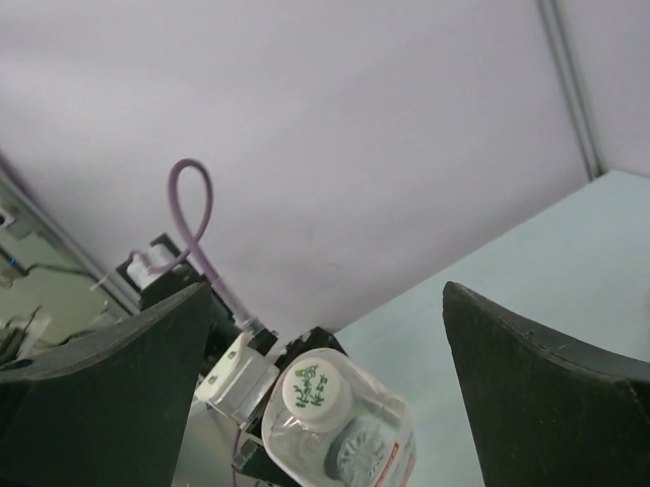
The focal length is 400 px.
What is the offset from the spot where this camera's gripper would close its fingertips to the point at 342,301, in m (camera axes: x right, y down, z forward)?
(0.033, 0.116, 0.796)

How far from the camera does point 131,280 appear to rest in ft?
1.90

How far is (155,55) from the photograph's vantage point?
697 millimetres

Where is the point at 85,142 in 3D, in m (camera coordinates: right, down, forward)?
(-0.458, -0.194, 0.739)

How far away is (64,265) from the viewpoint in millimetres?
802

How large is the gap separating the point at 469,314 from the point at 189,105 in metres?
0.74

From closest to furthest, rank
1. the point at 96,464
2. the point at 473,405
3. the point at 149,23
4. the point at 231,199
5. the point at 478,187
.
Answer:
1. the point at 96,464
2. the point at 473,405
3. the point at 149,23
4. the point at 231,199
5. the point at 478,187

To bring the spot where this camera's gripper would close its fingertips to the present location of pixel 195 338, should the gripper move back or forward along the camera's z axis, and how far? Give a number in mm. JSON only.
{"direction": "back", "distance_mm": 18}

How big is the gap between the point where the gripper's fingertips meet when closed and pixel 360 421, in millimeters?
104

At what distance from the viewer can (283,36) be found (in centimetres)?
71.1

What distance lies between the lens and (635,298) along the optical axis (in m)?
0.57

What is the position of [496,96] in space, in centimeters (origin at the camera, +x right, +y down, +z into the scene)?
(34.0, -30.4, 80.4)

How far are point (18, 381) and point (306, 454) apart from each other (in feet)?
0.59

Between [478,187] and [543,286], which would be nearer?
[543,286]

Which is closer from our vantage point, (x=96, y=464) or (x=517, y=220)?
(x=96, y=464)

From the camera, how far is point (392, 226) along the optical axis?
887 millimetres

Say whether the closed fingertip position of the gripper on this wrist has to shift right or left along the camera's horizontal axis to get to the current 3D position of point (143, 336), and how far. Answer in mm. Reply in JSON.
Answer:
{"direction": "left", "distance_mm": 44}

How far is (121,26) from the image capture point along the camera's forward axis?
2.212 feet

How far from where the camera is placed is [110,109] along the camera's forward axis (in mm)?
722

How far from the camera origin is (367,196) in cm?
85.2

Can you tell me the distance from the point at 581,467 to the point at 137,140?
828 millimetres

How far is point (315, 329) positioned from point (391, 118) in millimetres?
586

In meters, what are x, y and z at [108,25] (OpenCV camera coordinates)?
(-0.378, -0.376, 0.671)

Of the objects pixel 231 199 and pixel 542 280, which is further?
pixel 231 199

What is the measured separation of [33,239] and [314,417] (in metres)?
0.83

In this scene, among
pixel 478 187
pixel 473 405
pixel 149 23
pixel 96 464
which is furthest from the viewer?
pixel 478 187

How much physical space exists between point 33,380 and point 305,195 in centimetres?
78.2
